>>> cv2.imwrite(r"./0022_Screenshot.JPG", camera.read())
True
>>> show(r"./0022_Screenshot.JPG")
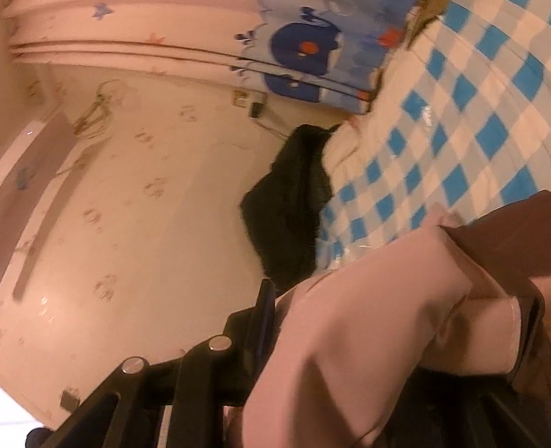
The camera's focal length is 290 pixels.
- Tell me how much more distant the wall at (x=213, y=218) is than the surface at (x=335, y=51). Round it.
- Around 17 inches
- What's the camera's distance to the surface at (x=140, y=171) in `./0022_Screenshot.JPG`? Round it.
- Around 51 inches
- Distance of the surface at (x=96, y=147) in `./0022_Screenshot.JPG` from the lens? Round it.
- Around 52 inches
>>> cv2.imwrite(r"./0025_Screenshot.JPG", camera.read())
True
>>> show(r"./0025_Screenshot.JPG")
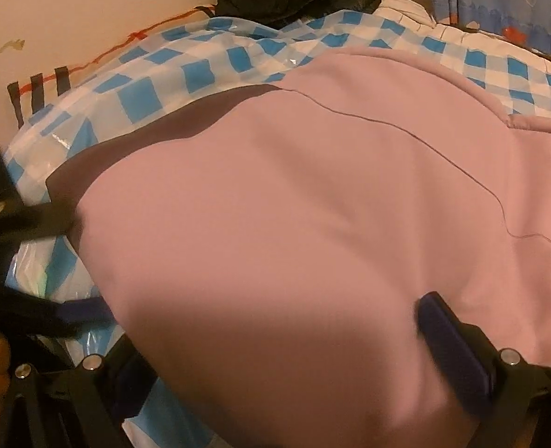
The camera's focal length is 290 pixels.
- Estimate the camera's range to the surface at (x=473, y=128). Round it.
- Around 7 inches
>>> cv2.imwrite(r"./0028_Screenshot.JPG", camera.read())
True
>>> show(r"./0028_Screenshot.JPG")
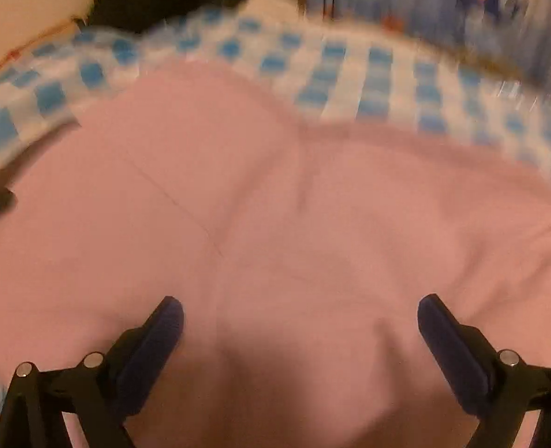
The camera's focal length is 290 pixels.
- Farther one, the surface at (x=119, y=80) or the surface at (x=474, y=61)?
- The surface at (x=474, y=61)
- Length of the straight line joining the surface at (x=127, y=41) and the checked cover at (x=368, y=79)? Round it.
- Around 22 inches
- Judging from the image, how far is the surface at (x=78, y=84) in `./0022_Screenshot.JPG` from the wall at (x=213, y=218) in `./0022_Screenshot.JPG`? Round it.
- Around 49 inches
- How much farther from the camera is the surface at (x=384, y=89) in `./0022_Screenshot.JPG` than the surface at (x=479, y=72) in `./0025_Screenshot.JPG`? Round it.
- 9 inches
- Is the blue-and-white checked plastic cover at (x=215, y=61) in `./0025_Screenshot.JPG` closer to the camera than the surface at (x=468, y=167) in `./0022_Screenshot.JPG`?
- No
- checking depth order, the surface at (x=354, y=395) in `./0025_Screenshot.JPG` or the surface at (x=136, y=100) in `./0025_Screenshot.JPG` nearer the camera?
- The surface at (x=354, y=395) in `./0025_Screenshot.JPG`
